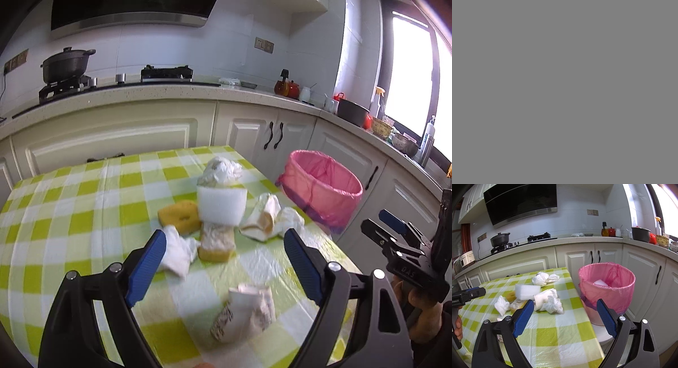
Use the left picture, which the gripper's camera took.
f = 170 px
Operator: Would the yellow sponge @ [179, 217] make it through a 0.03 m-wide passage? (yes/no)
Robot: No.
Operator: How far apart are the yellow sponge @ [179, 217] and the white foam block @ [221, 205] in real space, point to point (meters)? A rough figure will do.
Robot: 0.07 m.
